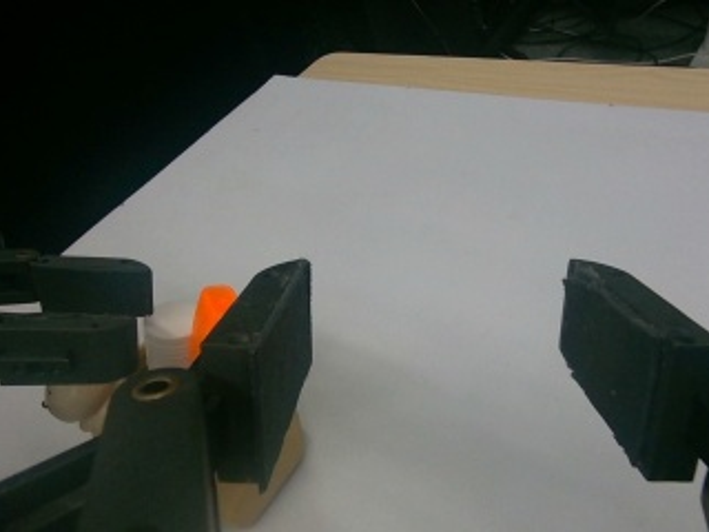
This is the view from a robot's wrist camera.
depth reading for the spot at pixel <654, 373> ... 6.8 centimeters.
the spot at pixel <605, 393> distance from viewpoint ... 8.1 centimeters.
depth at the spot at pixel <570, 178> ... 33.1 centimeters.
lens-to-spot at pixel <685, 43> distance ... 137.7 centimeters.
